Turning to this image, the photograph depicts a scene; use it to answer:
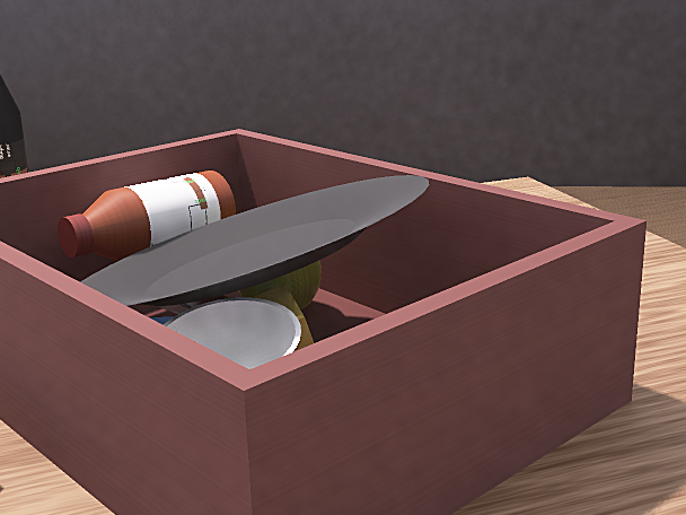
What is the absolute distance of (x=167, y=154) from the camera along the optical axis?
78.4 centimetres

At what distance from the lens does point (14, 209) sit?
0.703m

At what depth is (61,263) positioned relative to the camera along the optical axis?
741 mm

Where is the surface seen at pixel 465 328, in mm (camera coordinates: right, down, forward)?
(60, 35, 469)

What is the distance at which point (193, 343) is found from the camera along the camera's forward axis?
0.420m

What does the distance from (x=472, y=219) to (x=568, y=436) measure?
164 millimetres

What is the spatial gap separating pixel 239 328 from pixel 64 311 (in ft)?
0.317

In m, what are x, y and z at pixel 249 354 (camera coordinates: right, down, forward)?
(-0.051, 0.052, 0.516)

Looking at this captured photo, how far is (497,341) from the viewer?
490mm

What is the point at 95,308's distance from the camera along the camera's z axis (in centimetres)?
46.1

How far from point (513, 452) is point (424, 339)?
11.8 cm

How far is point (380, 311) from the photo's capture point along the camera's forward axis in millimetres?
745

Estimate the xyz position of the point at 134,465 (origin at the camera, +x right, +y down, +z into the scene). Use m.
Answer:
(-0.103, 0.103, 0.471)

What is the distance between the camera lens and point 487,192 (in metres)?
0.635

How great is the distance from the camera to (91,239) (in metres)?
0.682
